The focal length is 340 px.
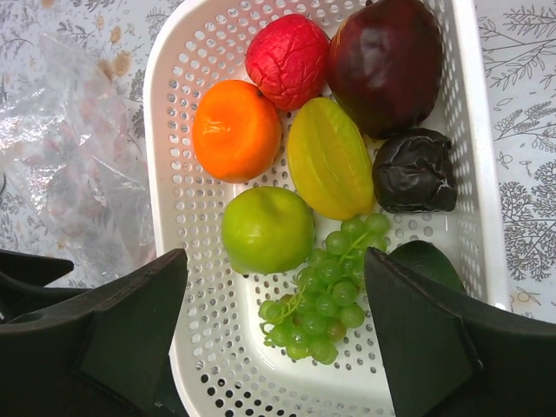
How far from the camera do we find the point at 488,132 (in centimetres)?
16.5

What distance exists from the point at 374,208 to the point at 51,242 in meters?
0.49

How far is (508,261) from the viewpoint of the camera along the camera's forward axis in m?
0.24

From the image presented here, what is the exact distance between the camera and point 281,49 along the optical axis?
9.46 inches

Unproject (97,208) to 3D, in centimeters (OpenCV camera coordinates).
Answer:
(-24.5, -0.5, 46.0)

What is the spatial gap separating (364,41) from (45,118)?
20.08 inches

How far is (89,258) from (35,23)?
369 mm

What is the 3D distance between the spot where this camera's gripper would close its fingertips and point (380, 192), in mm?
111

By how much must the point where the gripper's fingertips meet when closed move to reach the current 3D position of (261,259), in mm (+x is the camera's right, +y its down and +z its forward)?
(-11, 16, 106)

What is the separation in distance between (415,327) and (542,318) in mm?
202

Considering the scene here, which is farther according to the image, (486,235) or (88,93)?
(88,93)

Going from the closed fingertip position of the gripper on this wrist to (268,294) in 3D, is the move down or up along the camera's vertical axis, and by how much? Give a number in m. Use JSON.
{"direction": "down", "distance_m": 0.061}

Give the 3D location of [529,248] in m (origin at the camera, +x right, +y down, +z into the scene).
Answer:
(0.173, 0.025, 0.232)

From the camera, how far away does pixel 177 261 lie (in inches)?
5.21

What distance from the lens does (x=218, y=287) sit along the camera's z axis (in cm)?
32.4

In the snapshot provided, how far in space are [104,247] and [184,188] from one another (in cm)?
22.8

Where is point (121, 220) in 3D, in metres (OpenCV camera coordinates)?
(-0.203, 0.010, 0.438)

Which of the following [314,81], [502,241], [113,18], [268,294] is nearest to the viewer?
[502,241]

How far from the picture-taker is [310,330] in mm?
265

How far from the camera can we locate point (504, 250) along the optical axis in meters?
0.17

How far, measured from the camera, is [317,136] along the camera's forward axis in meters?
0.25

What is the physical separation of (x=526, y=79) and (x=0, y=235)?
0.77 metres

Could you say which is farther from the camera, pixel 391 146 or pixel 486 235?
pixel 391 146

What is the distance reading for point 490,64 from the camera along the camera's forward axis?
0.24 metres

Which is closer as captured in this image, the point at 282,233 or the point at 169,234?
the point at 282,233

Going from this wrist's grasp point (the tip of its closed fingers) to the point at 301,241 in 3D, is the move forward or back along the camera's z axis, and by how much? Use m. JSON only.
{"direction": "forward", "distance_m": 0.111}

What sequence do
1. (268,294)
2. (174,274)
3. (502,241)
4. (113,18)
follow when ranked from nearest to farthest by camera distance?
(174,274)
(502,241)
(268,294)
(113,18)
